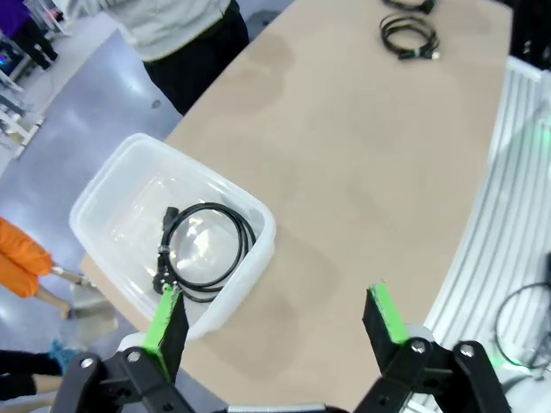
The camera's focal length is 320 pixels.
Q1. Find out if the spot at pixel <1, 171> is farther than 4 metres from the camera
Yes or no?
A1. no

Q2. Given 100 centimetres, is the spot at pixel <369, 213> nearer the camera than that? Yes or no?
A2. yes

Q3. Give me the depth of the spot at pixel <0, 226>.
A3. It's roughly 103.9 centimetres from the lens.

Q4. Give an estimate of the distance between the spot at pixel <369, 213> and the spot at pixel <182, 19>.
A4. Roughly 65.5 centimetres in a straight line.

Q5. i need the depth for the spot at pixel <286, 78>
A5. I'd estimate 65.5 centimetres.

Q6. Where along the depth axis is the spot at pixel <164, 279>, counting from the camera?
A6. The depth is 46.9 centimetres.

